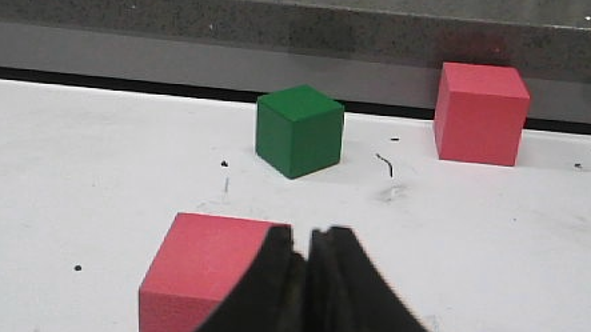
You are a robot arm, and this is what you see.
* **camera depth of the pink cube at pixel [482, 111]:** 498 mm
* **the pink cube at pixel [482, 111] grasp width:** 70 mm
